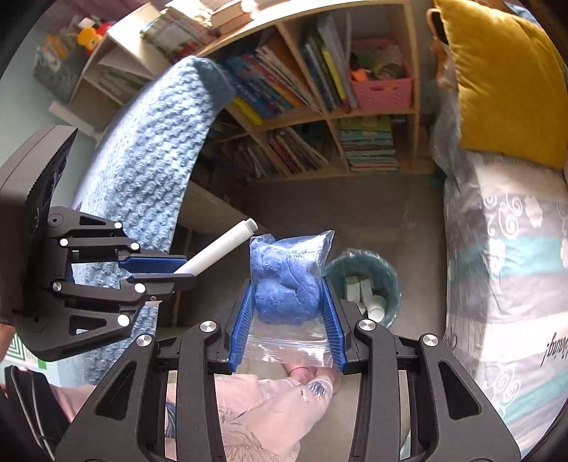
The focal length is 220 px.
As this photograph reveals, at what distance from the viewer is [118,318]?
0.090m

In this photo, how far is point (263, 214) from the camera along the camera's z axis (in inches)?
42.10

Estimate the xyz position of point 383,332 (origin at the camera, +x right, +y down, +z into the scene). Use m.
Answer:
(0.035, 0.037, 0.068)

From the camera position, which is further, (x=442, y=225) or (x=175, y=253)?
(x=175, y=253)

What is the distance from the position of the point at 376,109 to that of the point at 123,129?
2.303 feet

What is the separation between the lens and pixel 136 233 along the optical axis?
1.083ft

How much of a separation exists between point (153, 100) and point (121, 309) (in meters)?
0.448

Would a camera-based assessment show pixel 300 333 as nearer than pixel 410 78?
Yes

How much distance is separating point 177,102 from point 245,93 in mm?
298

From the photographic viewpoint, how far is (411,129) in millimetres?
622

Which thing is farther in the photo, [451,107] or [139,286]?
[451,107]

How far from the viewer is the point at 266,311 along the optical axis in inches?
4.43

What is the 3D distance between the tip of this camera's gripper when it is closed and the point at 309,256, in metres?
0.032

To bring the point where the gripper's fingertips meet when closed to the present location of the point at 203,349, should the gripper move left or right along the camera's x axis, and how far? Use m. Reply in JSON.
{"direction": "left", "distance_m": 0.030}

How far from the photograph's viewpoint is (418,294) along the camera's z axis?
67.7 centimetres

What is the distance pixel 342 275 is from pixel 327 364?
0.590 meters

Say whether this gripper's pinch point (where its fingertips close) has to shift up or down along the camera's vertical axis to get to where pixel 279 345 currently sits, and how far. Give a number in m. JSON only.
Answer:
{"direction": "down", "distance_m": 0.030}

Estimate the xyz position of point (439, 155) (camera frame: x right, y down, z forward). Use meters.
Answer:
(0.516, -0.255, 0.573)

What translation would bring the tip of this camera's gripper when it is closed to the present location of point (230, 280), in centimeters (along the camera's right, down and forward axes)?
(-27.9, 20.4, 89.7)

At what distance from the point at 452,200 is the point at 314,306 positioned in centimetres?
61.7

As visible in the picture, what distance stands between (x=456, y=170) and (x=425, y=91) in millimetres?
355

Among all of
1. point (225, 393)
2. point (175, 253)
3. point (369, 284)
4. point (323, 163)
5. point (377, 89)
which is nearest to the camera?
point (225, 393)

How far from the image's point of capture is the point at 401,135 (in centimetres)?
76.7

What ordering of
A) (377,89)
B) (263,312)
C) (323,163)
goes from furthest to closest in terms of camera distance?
(323,163) → (377,89) → (263,312)

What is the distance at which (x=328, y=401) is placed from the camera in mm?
484

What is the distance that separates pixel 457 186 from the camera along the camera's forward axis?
461 millimetres

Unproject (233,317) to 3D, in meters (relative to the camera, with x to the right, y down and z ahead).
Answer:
(-0.022, 0.036, 0.084)
